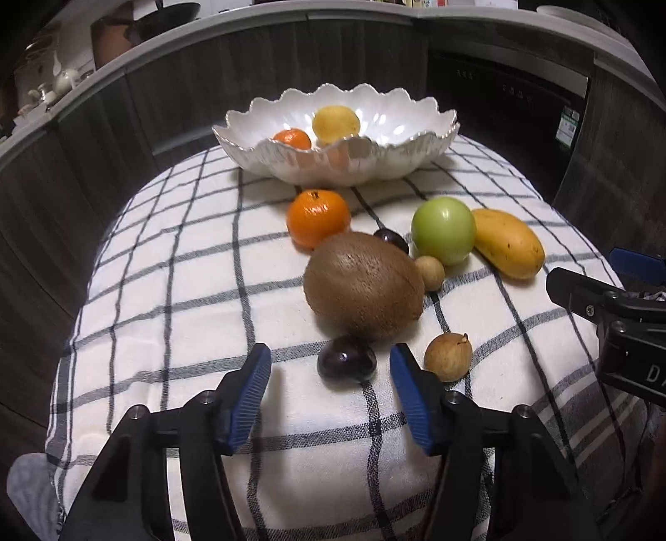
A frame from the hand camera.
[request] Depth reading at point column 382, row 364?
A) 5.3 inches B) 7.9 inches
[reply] A
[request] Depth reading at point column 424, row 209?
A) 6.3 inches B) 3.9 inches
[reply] A
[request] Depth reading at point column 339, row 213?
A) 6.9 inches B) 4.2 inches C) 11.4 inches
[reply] A
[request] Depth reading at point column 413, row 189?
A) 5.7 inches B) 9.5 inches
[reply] B
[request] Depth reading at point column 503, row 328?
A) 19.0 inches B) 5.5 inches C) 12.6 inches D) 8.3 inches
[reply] B
